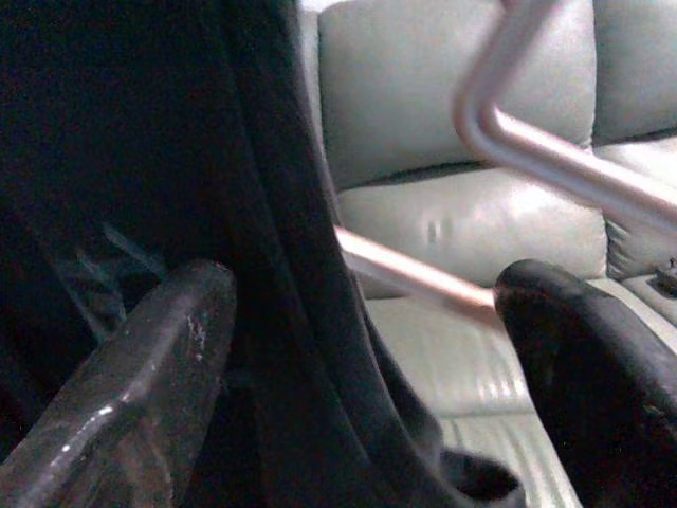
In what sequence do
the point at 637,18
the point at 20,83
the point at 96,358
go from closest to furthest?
the point at 96,358
the point at 20,83
the point at 637,18

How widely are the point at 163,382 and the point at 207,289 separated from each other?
0.024m

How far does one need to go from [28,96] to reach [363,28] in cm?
87.4

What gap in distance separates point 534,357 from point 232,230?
0.222 ft

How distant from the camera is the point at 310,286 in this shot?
0.096 metres

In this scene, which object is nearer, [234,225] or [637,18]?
[234,225]

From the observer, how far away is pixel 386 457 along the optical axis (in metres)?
0.110

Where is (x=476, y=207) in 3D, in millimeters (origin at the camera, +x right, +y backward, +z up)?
(271, -855, 89)

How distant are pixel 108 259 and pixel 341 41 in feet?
2.842

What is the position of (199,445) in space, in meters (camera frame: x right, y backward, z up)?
(-0.025, -0.075, -0.034)

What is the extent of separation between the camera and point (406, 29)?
0.831 m

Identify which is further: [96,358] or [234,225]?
[234,225]

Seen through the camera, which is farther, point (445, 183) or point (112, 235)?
point (445, 183)

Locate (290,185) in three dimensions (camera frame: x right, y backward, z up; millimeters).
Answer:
(-10, -87, 13)

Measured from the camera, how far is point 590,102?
855 millimetres

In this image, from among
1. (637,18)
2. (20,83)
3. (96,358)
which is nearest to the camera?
(96,358)

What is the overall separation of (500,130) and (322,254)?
0.051 meters

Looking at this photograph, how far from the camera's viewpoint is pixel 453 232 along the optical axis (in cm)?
84.8

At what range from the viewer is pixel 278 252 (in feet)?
0.311

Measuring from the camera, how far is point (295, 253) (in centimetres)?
9.4

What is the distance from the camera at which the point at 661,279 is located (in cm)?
79.1

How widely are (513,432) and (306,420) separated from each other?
1.759 feet

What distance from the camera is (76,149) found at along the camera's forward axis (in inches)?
3.55
